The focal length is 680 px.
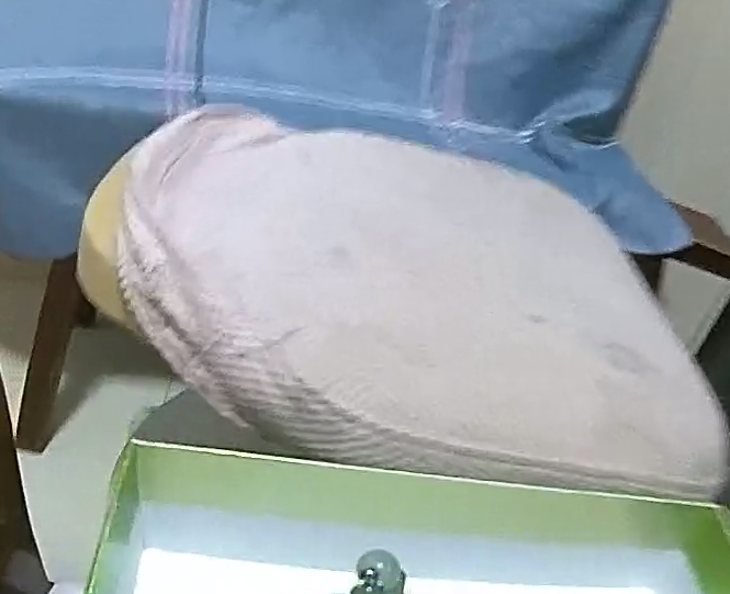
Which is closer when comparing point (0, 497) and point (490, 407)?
point (0, 497)

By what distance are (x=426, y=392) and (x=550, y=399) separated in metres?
0.064

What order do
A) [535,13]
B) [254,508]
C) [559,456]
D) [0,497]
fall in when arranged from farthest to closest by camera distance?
[535,13] → [559,456] → [254,508] → [0,497]

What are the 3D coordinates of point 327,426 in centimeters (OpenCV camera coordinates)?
(-1.6, 5.6, 29.0)

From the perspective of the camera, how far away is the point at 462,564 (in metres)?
0.290

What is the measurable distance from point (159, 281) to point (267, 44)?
550mm

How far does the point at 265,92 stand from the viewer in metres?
0.773

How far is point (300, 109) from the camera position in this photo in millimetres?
777

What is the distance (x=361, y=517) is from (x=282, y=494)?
0.035m

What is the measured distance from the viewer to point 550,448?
0.295 metres

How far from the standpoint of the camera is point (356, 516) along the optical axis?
0.889 ft

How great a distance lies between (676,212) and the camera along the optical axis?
807 mm

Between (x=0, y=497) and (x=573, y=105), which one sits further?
(x=573, y=105)

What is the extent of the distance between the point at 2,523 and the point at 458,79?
780mm

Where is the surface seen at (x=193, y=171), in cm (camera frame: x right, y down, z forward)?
(-10.7, -8.3, 41.7)

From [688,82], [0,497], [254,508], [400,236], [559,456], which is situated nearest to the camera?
[0,497]

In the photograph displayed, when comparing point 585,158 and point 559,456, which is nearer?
point 559,456

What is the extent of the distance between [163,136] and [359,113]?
0.419 metres

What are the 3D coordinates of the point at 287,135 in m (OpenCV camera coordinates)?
(-0.062, -0.132, 0.535)

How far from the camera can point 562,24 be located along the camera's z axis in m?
0.810

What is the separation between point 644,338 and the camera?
40.3 cm

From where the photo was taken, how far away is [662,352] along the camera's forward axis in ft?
1.307

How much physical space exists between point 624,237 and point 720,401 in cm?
53.7
